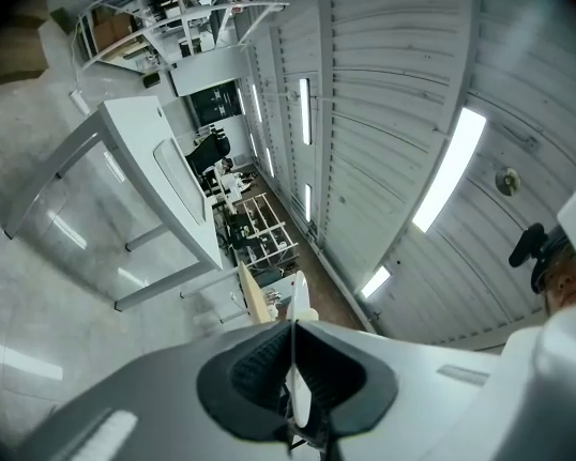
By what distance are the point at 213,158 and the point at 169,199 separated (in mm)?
1770

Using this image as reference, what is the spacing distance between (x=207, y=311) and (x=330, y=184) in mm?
2968

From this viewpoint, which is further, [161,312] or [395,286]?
[395,286]

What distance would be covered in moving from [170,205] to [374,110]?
217.6 centimetres

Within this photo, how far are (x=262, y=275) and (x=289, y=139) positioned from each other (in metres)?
3.405

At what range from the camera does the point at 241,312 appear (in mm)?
1884

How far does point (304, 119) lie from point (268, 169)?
2315 millimetres

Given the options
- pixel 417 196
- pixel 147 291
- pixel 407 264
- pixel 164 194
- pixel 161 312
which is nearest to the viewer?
pixel 164 194

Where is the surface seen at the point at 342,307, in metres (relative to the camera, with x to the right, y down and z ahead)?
(1.273, 1.818, 3.437)

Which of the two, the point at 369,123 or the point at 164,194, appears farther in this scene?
the point at 369,123

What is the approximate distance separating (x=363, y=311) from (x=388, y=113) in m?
3.608

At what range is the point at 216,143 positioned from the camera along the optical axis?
1.750m

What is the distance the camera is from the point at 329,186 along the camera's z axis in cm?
316.7

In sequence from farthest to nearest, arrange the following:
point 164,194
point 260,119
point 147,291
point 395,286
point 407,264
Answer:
point 260,119
point 395,286
point 407,264
point 147,291
point 164,194

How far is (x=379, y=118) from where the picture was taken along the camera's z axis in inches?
59.08

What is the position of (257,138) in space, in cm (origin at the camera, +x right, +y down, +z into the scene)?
(-84.1, -252.4, 410.6)

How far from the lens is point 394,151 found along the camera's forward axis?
1.534m

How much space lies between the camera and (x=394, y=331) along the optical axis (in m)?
2.548

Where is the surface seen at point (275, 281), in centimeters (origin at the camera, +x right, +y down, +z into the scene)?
(-29.1, 118.7, 360.5)

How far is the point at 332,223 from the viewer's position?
12.052 feet

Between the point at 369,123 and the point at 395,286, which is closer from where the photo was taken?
the point at 369,123

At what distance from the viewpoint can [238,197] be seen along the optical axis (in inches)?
105.71

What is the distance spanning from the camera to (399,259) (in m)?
2.020
